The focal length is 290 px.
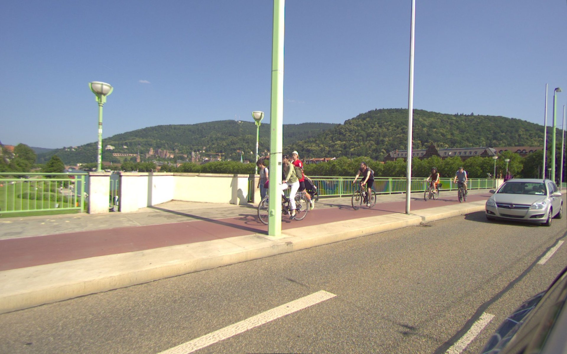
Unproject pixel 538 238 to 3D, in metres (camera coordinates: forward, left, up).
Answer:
(7.13, -6.30, -1.53)

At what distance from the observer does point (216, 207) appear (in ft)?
32.4

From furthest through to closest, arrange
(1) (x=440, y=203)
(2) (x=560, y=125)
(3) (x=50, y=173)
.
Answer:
(2) (x=560, y=125) > (1) (x=440, y=203) > (3) (x=50, y=173)

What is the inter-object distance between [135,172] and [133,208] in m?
1.02

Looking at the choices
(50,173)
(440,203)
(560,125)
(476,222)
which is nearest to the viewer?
(50,173)

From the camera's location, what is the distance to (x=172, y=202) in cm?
1077

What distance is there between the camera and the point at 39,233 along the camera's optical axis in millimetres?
5681

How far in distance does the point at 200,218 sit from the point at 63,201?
3.67m

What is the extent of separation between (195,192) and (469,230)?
29.7 ft

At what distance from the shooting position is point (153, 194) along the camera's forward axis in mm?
9838

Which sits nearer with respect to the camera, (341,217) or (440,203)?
(341,217)

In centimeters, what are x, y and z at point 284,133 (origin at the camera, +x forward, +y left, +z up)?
(623, -9, 82)

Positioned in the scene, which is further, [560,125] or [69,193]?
[560,125]

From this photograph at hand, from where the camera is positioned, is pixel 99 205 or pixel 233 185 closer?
pixel 99 205

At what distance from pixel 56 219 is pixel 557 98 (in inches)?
1703

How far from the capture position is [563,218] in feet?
35.2

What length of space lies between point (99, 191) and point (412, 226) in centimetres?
888

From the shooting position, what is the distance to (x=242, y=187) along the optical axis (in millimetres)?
10916

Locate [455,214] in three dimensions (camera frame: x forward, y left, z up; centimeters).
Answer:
(1118, -672, -150)

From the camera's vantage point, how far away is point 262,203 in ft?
23.6

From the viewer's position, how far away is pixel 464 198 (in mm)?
16479

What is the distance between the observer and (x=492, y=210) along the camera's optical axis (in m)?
10.1

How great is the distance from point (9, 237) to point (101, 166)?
319cm
